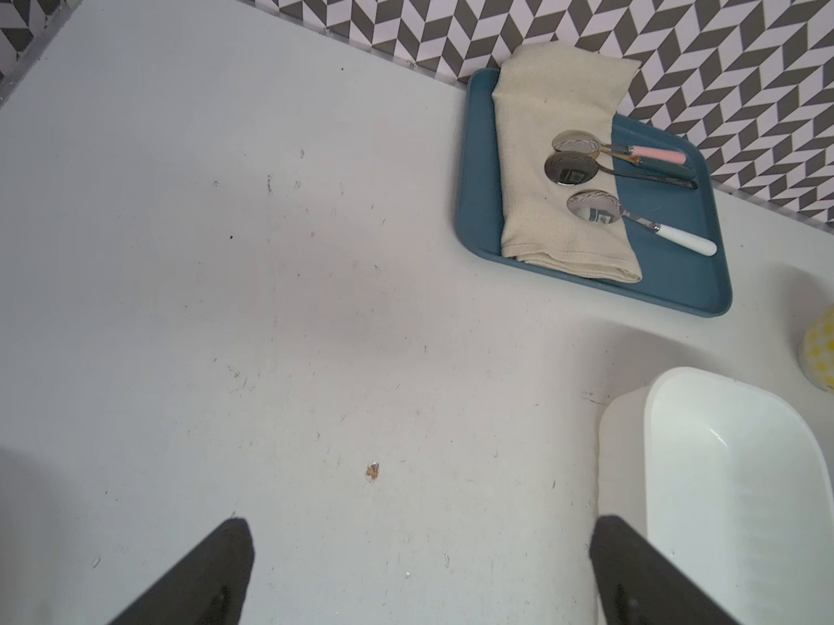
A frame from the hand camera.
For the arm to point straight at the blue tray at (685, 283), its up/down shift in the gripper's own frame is 75 millimeters down.
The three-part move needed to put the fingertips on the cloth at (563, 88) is 188 millimeters to the right, 99 millimeters up and 395 millimeters forward.
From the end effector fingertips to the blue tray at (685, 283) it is 446 millimeters.
